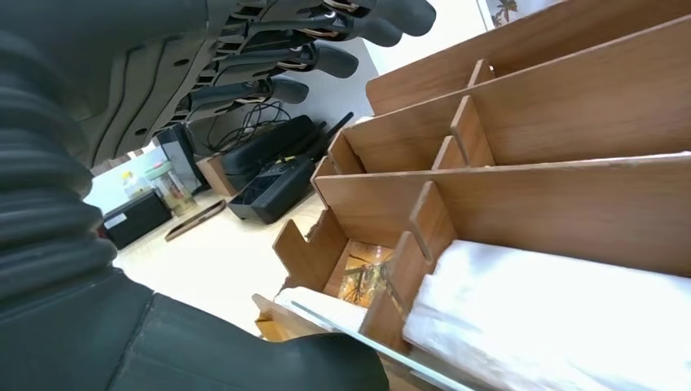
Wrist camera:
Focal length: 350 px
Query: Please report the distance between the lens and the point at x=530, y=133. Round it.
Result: Roughly 16cm
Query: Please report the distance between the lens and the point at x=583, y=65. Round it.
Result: Roughly 13cm
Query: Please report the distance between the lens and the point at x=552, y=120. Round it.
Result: Roughly 15cm
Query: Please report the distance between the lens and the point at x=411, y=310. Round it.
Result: Roughly 14cm
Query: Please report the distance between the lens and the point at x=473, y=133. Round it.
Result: Roughly 17cm
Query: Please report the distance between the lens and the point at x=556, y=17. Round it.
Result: Roughly 15cm
